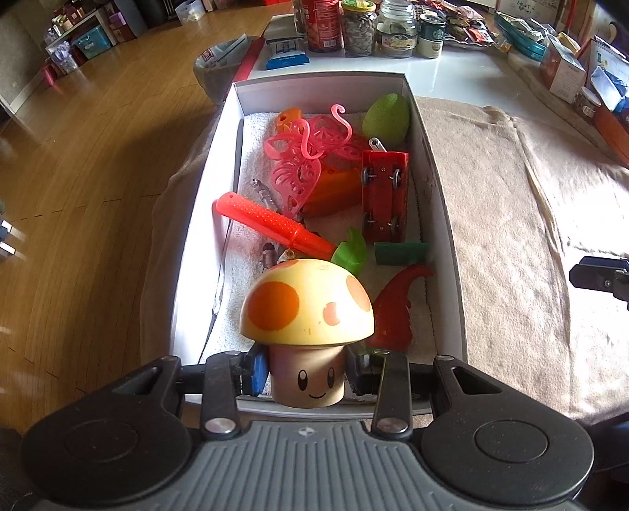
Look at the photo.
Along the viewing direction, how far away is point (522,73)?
Somewhere near 41.9 centimeters.
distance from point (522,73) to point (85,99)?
It comes to 221.8 centimeters.
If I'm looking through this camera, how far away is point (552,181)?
It's about 32.5 centimeters away.
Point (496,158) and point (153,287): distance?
~51.9 centimeters
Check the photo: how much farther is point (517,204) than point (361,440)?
That's about 26.3 centimeters.
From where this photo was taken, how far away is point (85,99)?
Maybe 124.0 centimeters.
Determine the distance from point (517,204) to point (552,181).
Somewhere around 11.0 centimeters.
